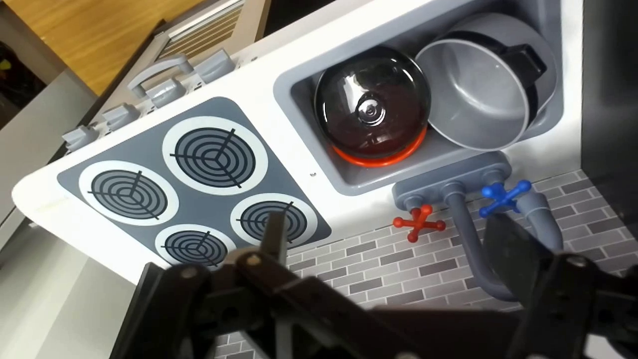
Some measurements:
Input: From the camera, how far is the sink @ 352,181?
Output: 438 millimeters.
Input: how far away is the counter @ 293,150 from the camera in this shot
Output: 405 millimeters.
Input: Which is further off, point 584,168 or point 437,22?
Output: Point 584,168.
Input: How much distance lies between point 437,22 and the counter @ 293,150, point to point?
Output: 189 millimeters.
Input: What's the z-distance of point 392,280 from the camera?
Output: 440 millimeters.
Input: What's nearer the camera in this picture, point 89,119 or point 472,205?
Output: Point 472,205.
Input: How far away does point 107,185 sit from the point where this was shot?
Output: 448 millimeters.
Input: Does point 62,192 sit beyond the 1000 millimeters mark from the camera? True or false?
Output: False.
